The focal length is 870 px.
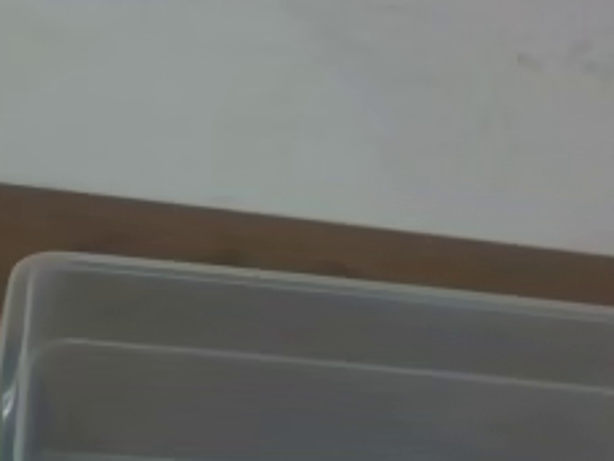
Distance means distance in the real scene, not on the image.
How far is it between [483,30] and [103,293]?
0.388m

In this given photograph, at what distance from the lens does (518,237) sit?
2.243 ft

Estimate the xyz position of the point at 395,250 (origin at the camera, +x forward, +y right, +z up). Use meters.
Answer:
(0.630, 0.056, -0.015)

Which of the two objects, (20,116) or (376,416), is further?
(20,116)

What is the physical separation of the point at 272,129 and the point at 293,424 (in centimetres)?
29.9

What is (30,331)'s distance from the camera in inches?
11.02

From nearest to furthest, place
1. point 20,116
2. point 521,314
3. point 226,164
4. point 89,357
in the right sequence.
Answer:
point 89,357, point 521,314, point 20,116, point 226,164

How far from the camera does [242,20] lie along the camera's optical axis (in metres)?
0.577

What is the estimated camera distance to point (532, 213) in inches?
26.63

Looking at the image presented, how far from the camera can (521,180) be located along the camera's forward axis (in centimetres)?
66.4

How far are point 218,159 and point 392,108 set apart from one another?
11.9 centimetres

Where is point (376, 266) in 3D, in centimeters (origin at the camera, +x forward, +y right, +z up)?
(60.0, 4.2, -2.5)

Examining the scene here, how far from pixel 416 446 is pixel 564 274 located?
12.57 inches

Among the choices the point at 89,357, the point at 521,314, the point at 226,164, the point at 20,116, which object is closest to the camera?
the point at 89,357

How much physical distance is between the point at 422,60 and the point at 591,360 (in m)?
0.298

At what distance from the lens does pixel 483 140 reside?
646 millimetres

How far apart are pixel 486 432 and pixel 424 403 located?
3.1 cm

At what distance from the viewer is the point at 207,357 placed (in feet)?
1.066

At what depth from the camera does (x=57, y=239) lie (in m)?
0.531

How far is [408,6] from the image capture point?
23.46 inches

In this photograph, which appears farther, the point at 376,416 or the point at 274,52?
the point at 274,52

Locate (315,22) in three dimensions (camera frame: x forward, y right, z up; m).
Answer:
(0.588, 0.001, 0.131)

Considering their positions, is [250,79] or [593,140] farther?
[593,140]
